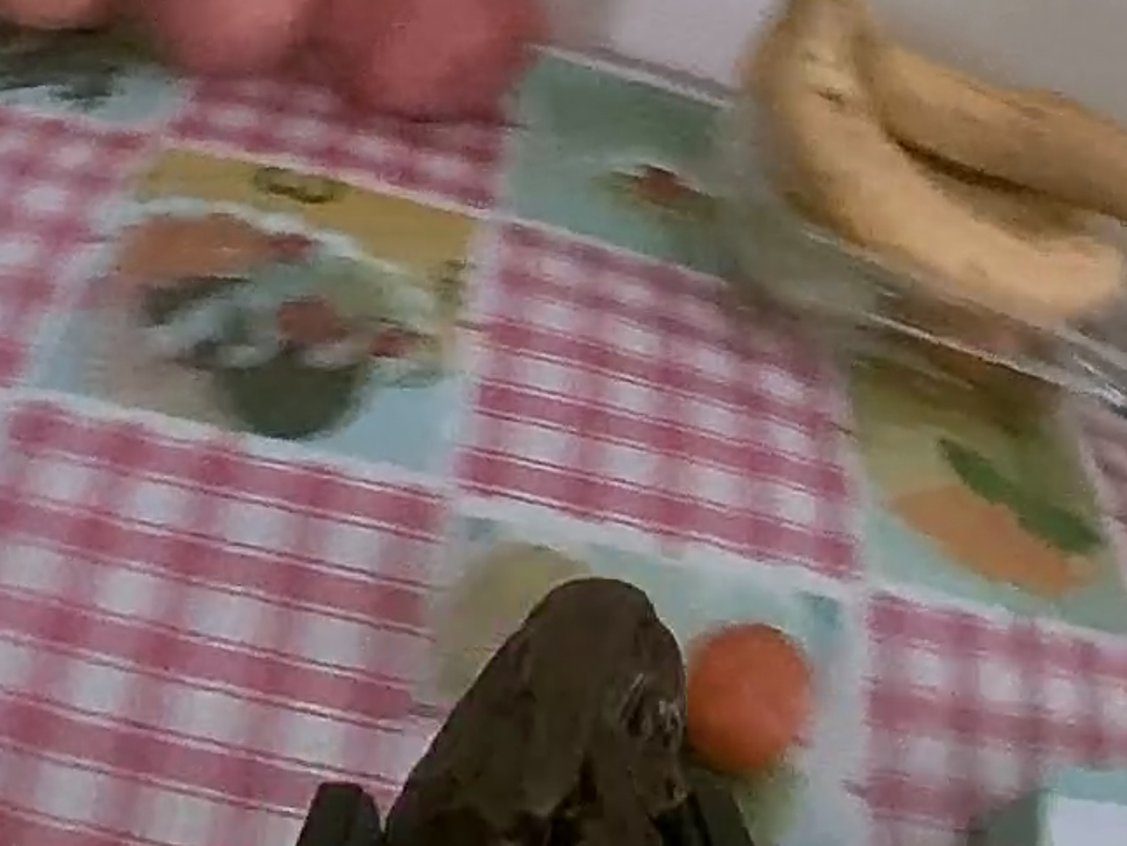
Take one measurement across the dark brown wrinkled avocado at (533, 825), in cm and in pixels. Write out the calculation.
Actual size ≈ 2.7 cm
Opposite edges: (386, 823), (658, 827)
Apparent size = √((658 − 386)² + (827 − 823)²) = 272 px
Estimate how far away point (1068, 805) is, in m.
0.272
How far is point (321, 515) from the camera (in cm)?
27.8
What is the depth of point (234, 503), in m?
0.274
